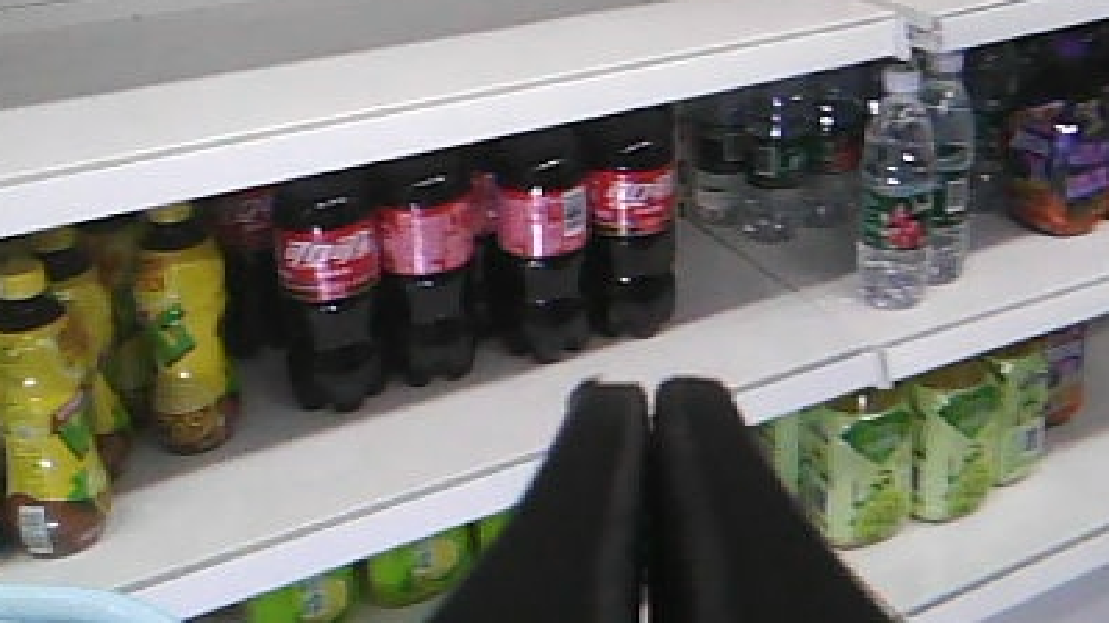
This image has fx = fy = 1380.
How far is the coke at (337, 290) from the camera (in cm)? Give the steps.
Real size ~ 6.8 cm
Edges: (286, 296), (377, 287)
Size in the image = sqrt((377 - 286)**2 + (296 - 287)**2) = 91 px
Depth = focal length * real size / size in the image = 1380 * 6.8 / 91 = 103.1 cm
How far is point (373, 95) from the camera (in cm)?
91.9
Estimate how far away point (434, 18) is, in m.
1.09
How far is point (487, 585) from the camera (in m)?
0.08
